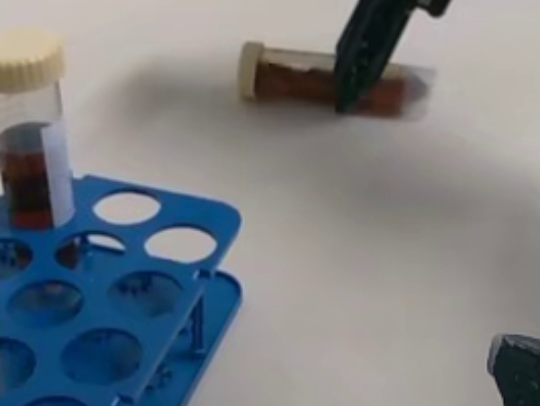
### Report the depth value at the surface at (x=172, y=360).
0.304 metres

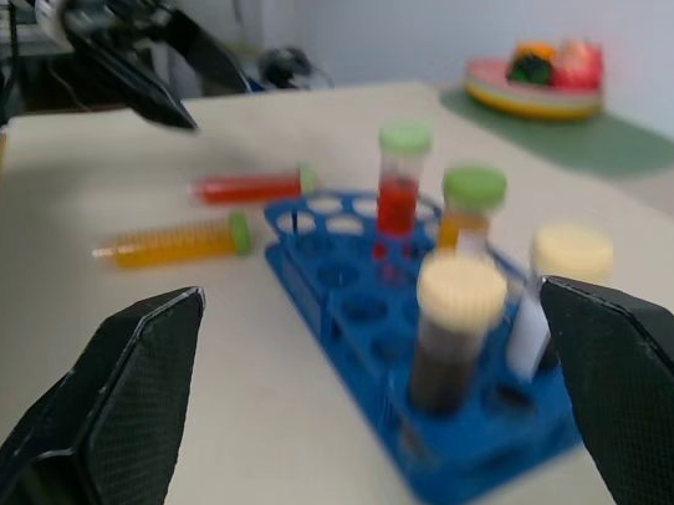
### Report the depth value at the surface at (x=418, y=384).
0.222 metres

